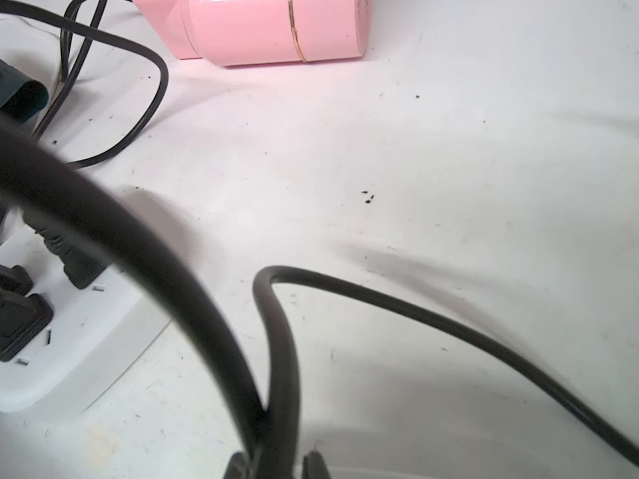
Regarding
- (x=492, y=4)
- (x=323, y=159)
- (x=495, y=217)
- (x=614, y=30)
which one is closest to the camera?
(x=495, y=217)

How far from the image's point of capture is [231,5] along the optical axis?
23.5 centimetres

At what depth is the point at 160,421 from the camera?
0.153 meters

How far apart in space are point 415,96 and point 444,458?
185 millimetres

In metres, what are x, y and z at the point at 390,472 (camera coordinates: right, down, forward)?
(0.025, 0.079, 0.135)

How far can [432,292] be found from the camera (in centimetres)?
17.0

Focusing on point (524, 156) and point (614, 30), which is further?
point (614, 30)

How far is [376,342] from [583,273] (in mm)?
88

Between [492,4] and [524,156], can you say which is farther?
[492,4]

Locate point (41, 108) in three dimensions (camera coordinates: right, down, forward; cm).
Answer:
(-20.9, -9.2, 26.1)

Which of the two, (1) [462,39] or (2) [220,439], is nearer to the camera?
(2) [220,439]

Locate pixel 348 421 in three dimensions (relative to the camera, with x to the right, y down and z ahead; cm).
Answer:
(1.1, 6.7, 14.6)

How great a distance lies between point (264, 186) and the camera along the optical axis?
0.711 feet

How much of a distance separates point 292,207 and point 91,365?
121 millimetres

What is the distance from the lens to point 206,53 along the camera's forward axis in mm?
262

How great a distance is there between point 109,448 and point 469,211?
19.4cm

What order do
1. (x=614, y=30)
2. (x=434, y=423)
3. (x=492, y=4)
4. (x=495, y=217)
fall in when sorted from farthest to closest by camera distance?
1. (x=492, y=4)
2. (x=614, y=30)
3. (x=495, y=217)
4. (x=434, y=423)

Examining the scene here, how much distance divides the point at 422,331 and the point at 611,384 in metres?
0.065

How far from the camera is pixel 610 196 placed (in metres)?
0.185

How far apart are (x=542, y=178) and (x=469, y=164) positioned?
33 millimetres

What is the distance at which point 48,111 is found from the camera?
0.255 m

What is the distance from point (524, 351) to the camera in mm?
153

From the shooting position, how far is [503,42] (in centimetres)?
25.3
